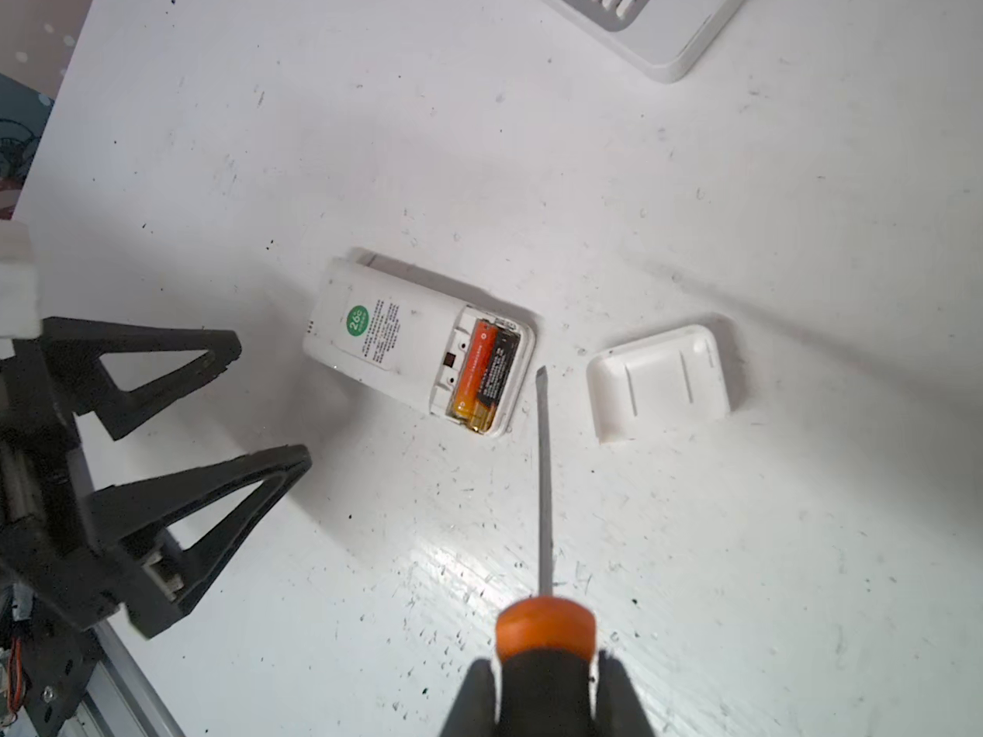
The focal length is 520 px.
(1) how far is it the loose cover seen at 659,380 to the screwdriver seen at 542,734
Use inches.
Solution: Straight line: 6.1 in.
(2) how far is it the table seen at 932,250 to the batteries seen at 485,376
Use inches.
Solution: Straight line: 7.0 in.
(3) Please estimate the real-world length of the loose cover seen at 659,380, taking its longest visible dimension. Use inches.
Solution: I'd put the loose cover seen at 659,380 at 2.2 in.
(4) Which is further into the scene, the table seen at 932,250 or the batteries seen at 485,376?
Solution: The batteries is further away.
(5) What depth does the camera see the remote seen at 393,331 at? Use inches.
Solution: Approximately 10.1 in.
